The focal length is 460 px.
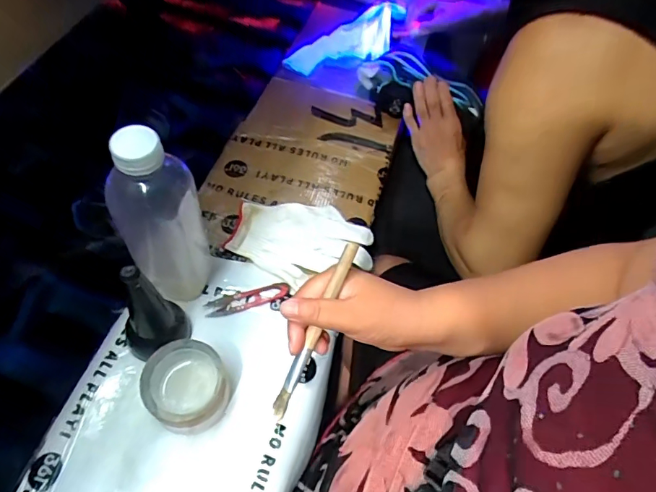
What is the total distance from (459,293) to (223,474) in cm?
29.3

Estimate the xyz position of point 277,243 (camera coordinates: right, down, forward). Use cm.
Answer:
(-6.8, -0.3, 61.6)

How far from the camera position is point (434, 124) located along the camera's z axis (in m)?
0.751

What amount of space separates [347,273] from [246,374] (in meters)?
0.229

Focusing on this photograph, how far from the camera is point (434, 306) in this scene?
38.2 centimetres

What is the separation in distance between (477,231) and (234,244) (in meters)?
0.310

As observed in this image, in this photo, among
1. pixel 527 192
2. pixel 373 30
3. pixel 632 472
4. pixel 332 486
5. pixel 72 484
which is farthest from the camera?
pixel 373 30

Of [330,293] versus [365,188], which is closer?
[330,293]

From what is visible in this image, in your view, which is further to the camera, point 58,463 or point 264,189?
point 264,189

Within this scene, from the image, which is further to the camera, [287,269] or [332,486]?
[287,269]

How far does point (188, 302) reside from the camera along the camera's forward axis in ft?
1.841

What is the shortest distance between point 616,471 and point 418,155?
65.4 cm

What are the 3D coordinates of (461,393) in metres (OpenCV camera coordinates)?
(0.100, 0.111, 0.346)

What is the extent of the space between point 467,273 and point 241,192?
0.334 m

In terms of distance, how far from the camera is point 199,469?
1.511 ft

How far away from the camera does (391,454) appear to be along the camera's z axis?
329mm

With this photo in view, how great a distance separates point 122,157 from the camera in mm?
376

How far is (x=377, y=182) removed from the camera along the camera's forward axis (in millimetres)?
707

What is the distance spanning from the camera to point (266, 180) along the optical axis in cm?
68.7

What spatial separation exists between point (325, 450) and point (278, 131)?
0.476 metres

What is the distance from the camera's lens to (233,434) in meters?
0.480

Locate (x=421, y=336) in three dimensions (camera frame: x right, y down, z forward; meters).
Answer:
(0.076, 0.073, 0.372)

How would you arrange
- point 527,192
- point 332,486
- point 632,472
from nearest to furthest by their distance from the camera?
point 632,472
point 332,486
point 527,192
